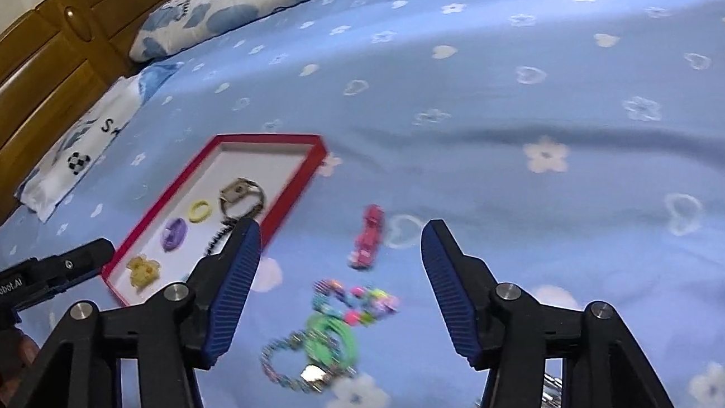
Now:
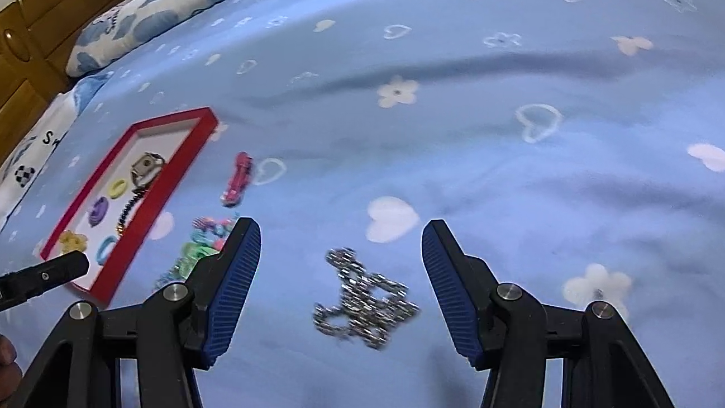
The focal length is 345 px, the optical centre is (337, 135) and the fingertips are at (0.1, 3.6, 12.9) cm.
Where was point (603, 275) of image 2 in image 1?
[719, 373]
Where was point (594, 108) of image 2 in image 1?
out of view
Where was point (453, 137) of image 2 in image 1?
[607, 220]
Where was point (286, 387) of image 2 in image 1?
out of view
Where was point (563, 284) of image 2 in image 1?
[689, 381]
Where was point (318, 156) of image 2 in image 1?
[463, 220]
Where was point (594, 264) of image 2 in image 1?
[713, 362]
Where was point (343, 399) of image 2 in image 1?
out of view
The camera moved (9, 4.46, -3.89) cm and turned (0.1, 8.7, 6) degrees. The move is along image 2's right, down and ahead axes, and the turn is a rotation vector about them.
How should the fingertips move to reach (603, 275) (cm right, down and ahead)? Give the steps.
In image 1: (719, 373)
Lens distortion: too large to triangulate
Depth ≈ 13.4 cm
Right of the camera ≈ 14.5 cm
Down from the camera ≈ 7.6 cm
From the fingertips = (right, down, depth) - fingertips = (14.5, 7.6, 13.4) - (0.1, 3.6, 12.9) = (14.4, 4.0, 0.5) cm
Is that point where the fingertips would close? no
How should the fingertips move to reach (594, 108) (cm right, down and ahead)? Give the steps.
In image 1: out of view, so can't triangulate
Depth ≈ 21.7 cm
Right of the camera ≈ 20.4 cm
Down from the camera ≈ -2.2 cm
From the fingertips = (right, down, depth) - fingertips = (20.4, -2.2, 21.7) - (0.1, 3.6, 12.9) = (20.3, -5.8, 8.8) cm
Is that point where the fingertips would close? no
